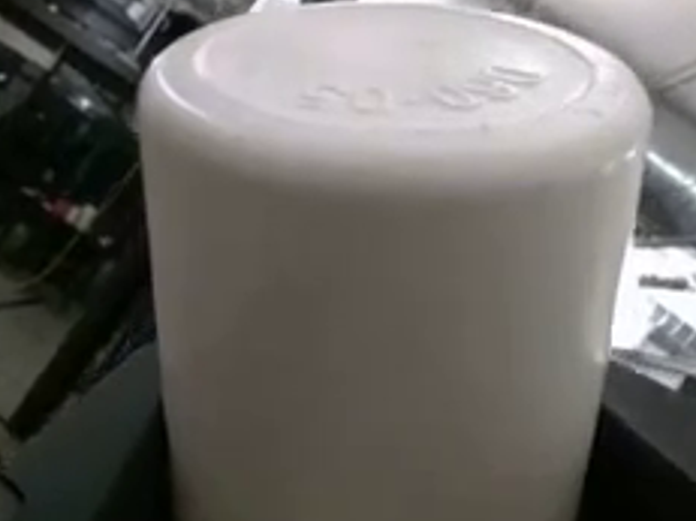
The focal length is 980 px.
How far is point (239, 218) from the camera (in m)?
0.07
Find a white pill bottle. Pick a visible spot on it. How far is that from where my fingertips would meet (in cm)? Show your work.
Where the fingertips would meet: pixel (348, 372), depth ≈ 11.0 cm
White pill bottle: pixel (387, 344), depth ≈ 7.0 cm
Ahead = object depth - fingertip depth = 7.0 - 11.0 = -4.0 cm
Right of the fingertips ≈ -0.1 cm
Down from the fingertips ≈ -0.9 cm
Distance = √(ahead² + right² + down²) = √((-4.0)² + (-0.1)² + (-0.9)²) = 4.1 cm
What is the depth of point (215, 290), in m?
0.07
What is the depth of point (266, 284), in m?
0.07
